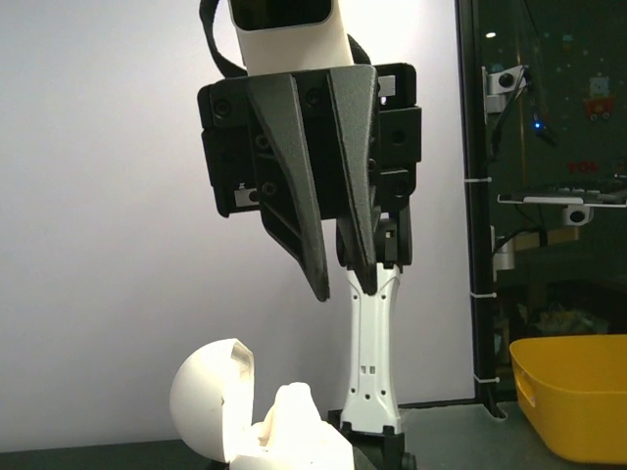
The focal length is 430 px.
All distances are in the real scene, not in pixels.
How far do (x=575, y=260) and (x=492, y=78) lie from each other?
1477 millimetres

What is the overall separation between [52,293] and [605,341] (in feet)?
3.306

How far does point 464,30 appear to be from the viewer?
2.425 ft

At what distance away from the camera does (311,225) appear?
14.3cm

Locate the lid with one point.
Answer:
[206, 392]

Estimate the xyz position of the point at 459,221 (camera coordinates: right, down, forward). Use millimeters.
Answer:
(264, -24, 786)

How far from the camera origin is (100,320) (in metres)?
0.786

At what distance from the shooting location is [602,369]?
0.759 metres

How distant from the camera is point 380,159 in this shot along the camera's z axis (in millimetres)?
194

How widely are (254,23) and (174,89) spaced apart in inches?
25.34

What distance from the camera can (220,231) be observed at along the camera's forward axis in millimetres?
778

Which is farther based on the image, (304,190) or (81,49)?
(81,49)

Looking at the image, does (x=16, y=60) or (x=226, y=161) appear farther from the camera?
(x=16, y=60)

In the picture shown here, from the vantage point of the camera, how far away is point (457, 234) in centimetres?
78.9

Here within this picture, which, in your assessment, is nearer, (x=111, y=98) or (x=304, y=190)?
(x=304, y=190)

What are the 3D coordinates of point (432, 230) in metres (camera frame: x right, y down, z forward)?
(0.215, -0.008, 0.787)

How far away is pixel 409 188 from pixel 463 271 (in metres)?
0.638

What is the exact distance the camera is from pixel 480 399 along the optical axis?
80.0 centimetres
